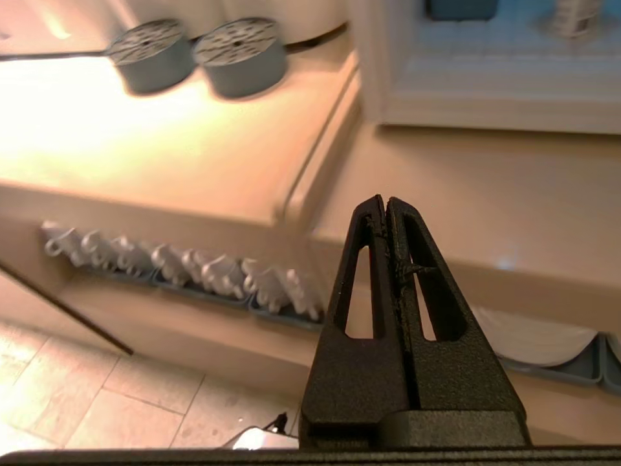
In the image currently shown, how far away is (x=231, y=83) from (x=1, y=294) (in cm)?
109.4

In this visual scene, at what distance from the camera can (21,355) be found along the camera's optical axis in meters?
1.586

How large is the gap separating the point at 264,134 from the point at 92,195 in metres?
0.215

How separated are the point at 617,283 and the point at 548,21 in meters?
0.300

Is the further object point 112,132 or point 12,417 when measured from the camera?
point 12,417

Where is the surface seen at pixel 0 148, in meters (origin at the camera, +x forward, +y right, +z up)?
(0.638, -0.434, 0.119)

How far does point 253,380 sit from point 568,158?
97.8cm

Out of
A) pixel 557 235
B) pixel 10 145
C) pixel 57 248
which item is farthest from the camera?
pixel 57 248

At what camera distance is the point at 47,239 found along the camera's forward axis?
3.571 ft

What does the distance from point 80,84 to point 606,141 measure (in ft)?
2.470

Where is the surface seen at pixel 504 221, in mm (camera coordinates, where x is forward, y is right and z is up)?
(365, 175, 11)

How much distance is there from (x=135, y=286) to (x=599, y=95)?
1045 mm

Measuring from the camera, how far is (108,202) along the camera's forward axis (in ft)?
1.688

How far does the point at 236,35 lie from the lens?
1.958 feet

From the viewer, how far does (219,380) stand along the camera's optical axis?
52.07 inches

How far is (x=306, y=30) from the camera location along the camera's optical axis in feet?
1.994

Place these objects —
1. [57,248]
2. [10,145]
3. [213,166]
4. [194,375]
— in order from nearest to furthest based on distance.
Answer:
1. [213,166]
2. [10,145]
3. [57,248]
4. [194,375]

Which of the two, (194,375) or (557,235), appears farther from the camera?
(194,375)

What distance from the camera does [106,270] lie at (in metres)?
1.102

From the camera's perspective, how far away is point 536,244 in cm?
34.4

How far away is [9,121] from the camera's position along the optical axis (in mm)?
685

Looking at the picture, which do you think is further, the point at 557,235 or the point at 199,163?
the point at 199,163

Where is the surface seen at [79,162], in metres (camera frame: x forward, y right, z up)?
(0.571, -0.294, 0.090)
